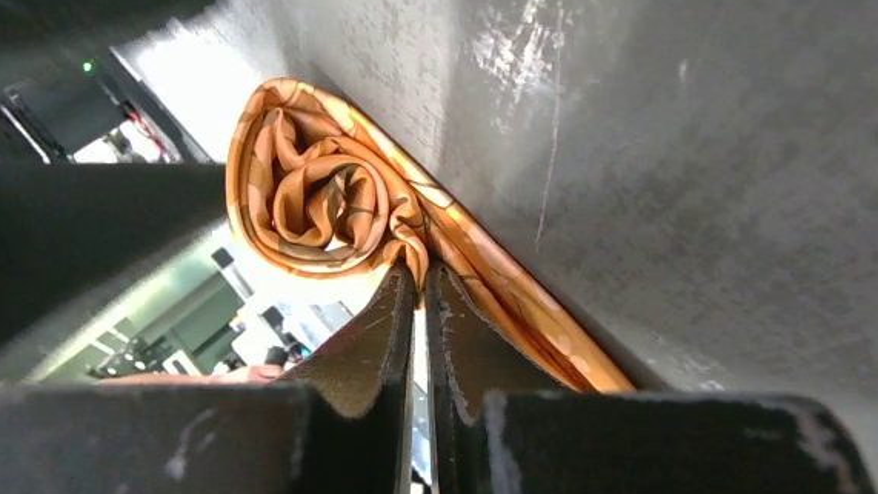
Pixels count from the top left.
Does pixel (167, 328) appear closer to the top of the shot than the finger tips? No.
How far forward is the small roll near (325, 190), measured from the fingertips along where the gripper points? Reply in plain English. 9 mm ahead.
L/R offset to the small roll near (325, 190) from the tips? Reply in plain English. 23 mm to the left.
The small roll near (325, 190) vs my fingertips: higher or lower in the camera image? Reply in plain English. In the camera image, the small roll near (325, 190) appears higher than the fingertips.
